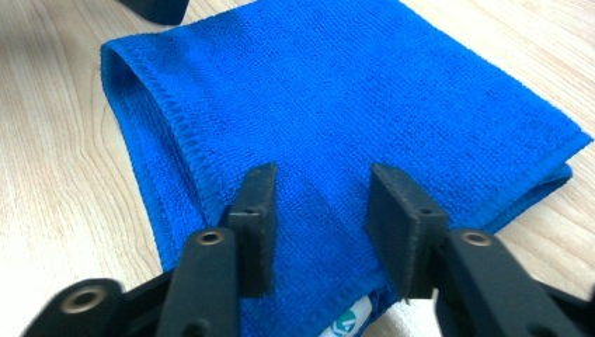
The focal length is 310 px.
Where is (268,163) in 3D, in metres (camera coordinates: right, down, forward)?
(-0.009, -0.001, 0.093)

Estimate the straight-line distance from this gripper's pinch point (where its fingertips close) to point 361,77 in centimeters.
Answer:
4.4

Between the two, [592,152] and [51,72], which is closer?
[592,152]

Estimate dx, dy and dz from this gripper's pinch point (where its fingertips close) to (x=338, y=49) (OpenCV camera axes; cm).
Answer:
(0.8, -5.5, 1.3)

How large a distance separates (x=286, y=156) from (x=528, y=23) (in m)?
0.18

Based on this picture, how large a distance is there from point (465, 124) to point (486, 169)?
0.052 ft

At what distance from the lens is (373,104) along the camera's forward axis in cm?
10.7

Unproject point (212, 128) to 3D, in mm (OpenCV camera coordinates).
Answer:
(-28, -13, 103)

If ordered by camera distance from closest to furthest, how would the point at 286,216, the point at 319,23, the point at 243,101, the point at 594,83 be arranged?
the point at 286,216 < the point at 243,101 < the point at 319,23 < the point at 594,83

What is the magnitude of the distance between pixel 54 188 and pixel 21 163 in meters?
0.02

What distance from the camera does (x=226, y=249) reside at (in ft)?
0.20

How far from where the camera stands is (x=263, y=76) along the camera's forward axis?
0.395ft

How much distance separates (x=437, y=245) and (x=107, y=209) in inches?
5.01

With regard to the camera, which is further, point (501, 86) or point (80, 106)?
point (80, 106)

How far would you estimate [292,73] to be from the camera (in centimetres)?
12.1

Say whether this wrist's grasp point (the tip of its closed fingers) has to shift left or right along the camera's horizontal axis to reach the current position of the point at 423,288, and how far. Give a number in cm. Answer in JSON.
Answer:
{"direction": "right", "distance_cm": 2.0}

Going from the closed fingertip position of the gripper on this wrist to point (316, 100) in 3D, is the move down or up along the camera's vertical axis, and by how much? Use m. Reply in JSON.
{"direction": "up", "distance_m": 0.031}

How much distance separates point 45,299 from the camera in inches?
4.41

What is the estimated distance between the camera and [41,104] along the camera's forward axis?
0.16 m

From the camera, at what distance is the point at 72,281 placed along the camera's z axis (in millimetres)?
115

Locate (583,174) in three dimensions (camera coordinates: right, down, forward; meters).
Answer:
(0.124, 0.003, 0.131)

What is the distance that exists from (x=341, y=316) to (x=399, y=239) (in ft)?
0.09

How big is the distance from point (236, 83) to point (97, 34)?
12.8 cm

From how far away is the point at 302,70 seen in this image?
12.1 cm

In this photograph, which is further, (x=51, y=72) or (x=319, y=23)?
(x=51, y=72)

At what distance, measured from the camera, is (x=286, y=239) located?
3.45 inches

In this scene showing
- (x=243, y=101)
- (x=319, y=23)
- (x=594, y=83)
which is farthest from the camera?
(x=594, y=83)
